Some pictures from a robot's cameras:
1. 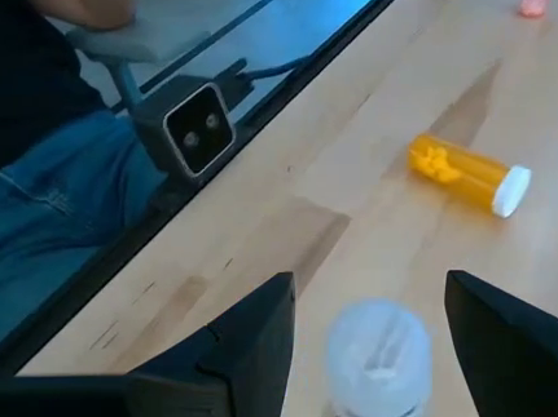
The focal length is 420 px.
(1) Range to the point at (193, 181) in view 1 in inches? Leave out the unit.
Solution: 9.9
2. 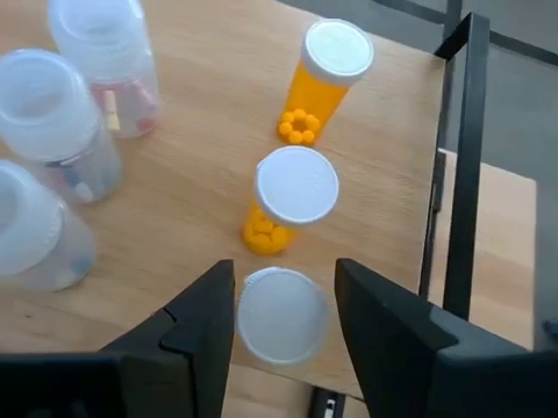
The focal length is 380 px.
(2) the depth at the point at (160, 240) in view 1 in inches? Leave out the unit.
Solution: 9.5
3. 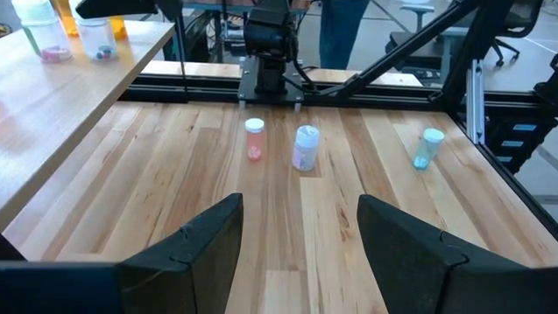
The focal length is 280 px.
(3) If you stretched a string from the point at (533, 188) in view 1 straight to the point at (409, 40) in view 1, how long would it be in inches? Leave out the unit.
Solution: 7.3
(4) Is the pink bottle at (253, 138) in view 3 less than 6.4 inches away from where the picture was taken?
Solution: No.
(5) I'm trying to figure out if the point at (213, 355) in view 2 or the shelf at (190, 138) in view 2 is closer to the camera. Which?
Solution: point at (213, 355) in view 2
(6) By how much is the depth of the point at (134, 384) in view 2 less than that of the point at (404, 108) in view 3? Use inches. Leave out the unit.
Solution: 20.8
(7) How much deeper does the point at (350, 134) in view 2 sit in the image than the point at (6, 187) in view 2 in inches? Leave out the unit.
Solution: 4.1
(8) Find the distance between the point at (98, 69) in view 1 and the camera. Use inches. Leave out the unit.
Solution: 26.1
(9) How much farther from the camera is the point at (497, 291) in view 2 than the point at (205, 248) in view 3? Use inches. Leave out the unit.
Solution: 11.7
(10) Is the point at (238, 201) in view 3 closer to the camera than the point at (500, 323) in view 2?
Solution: Yes.
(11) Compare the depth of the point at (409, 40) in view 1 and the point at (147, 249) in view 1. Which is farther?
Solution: point at (409, 40) in view 1
